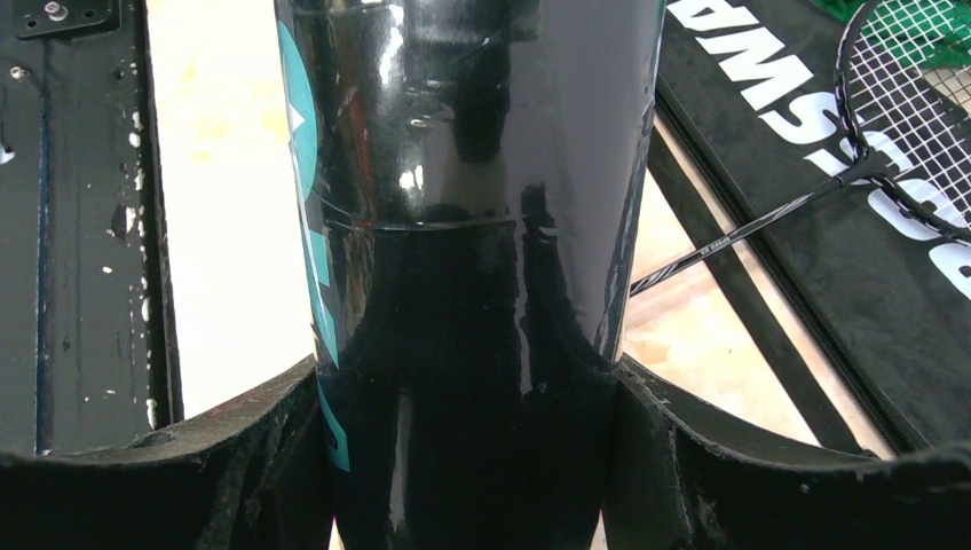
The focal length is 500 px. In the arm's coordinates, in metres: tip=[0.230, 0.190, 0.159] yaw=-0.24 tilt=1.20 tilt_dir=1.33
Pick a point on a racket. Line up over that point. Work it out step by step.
Racket: at (905, 45)
Where the gripper would land: (472, 346)
Gap right in the image: about 0.287 m
Gap up in the image: about 0.227 m
Image right, in the arm's axes = (cos(yaw), sin(yaw)) = (cos(-0.24), sin(-0.24)) = (0.971, -0.238)
Image up, in the arm's axes = (-sin(yaw), cos(yaw)) = (0.238, 0.971)
Move = gap right * image right + gap up * image up = 0.287 * (0.971, -0.238) + 0.227 * (0.238, 0.971) = (0.333, 0.152) m
New position = tip + move = (0.230, 0.190) + (0.333, 0.152) = (0.563, 0.342) m
Distance to move = sqrt(0.333^2 + 0.152^2) = 0.366 m
Lined up to begin with (within 0.02 m)? 0.366 >= 0.02, so no
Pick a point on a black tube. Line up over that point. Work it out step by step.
Black tube: at (473, 102)
Where the gripper would land: (472, 346)
Gap right in the image: about 0.000 m
Gap up in the image: about 0.014 m
Image right, in the arm's axes = (cos(yaw), sin(yaw)) = (cos(-0.24), sin(-0.24)) = (0.971, -0.238)
Image up, in the arm's axes = (-sin(yaw), cos(yaw)) = (0.238, 0.971)
Move = gap right * image right + gap up * image up = 0.000 * (0.971, -0.238) + 0.014 * (0.238, 0.971) = (0.003, 0.014) m
New position = tip + move = (0.230, 0.190) + (0.003, 0.014) = (0.233, 0.204) m
Distance to move = sqrt(0.003^2 + 0.014^2) = 0.014 m
Lined up to begin with (within 0.02 m)? 0.014 < 0.02, so yes
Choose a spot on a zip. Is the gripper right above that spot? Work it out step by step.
Zip: at (898, 435)
Where the gripper would land: (472, 346)
Gap right in the image: about 0.237 m
Gap up in the image: about -0.022 m
Image right, in the arm's axes = (cos(yaw), sin(yaw)) = (cos(-0.24), sin(-0.24)) = (0.971, -0.238)
Image up, in the arm's axes = (-sin(yaw), cos(yaw)) = (0.238, 0.971)
Move = gap right * image right + gap up * image up = 0.237 * (0.971, -0.238) + (-0.022) * (0.238, 0.971) = (0.225, -0.078) m
New position = tip + move = (0.230, 0.190) + (0.225, -0.078) = (0.455, 0.112) m
Distance to move = sqrt(0.225^2 + (-0.078)^2) = 0.238 m
Lined up (within 0.02 m)? 0.238 >= 0.02, so no
